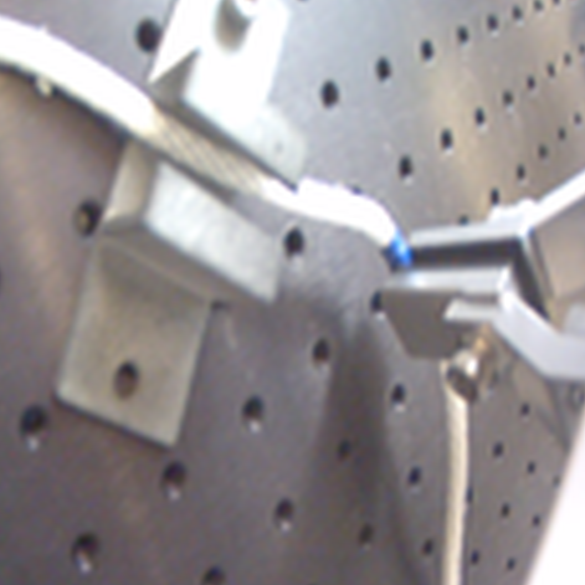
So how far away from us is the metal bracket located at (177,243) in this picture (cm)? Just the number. 9.2
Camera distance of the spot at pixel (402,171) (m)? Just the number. 0.176
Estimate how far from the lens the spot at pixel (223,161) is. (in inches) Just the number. 4.5
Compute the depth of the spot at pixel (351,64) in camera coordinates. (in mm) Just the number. 154
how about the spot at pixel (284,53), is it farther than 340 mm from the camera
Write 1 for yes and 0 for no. 0
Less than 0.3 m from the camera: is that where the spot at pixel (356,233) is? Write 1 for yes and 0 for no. 1
